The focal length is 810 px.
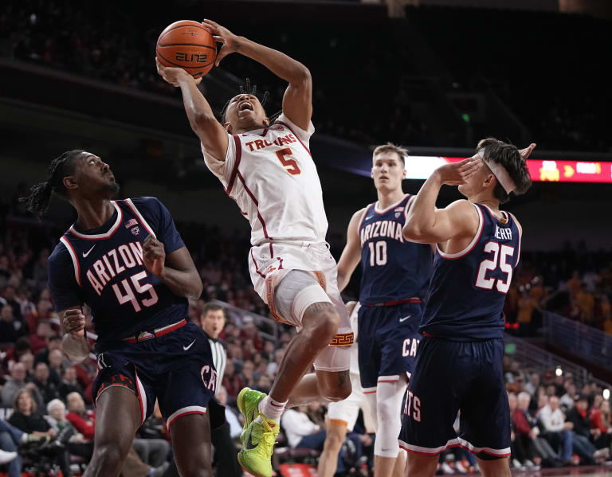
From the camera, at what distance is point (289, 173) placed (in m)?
4.95

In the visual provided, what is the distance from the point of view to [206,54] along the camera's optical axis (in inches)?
202

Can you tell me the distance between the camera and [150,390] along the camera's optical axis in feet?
14.5

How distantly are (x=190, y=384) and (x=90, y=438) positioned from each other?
5408 millimetres

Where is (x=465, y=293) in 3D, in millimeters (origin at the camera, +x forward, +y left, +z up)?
(4602, -912, -314)

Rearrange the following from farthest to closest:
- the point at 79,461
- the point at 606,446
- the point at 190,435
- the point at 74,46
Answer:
the point at 74,46, the point at 606,446, the point at 79,461, the point at 190,435

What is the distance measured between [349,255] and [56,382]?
4917 mm

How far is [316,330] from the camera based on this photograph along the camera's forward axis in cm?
443

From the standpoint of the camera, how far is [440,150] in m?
16.5

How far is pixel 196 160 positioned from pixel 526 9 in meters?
14.7

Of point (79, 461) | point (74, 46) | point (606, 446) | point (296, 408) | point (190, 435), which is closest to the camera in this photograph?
point (190, 435)

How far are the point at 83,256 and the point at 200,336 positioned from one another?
2.62 ft

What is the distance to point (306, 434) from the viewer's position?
35.3 ft

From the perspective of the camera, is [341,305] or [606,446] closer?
[341,305]

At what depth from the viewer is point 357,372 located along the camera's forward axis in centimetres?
786

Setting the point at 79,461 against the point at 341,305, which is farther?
the point at 79,461

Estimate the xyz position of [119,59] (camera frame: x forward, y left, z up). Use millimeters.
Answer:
(17953, 4160, 3991)

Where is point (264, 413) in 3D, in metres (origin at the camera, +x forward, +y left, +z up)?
(4.62, 0.24, -1.01)

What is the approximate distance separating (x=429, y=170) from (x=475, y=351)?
37.9ft

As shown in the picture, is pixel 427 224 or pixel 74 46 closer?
pixel 427 224

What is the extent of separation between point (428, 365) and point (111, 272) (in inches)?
73.2

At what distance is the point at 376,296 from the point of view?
21.5ft

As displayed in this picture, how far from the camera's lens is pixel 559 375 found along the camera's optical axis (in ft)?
52.3
